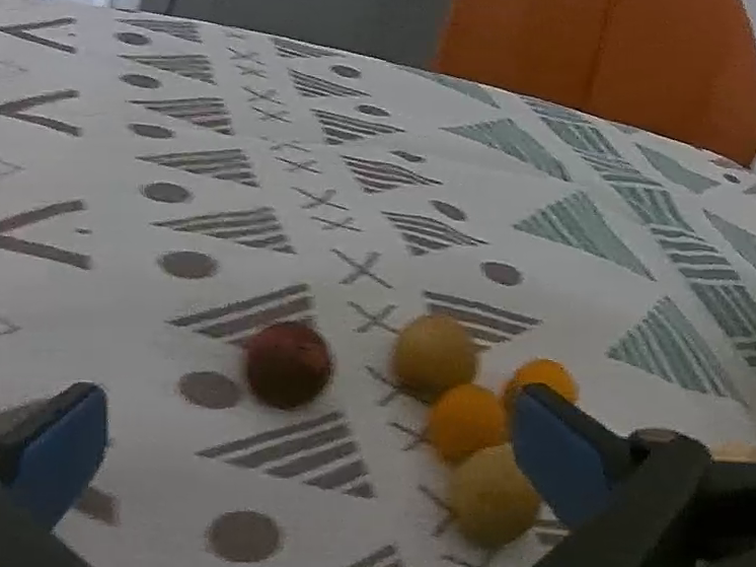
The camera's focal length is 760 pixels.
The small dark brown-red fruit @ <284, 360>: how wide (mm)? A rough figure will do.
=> 25 millimetres
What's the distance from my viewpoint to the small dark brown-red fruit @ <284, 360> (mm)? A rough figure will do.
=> 209 millimetres
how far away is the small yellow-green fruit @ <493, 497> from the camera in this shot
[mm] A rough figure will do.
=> 187 millimetres
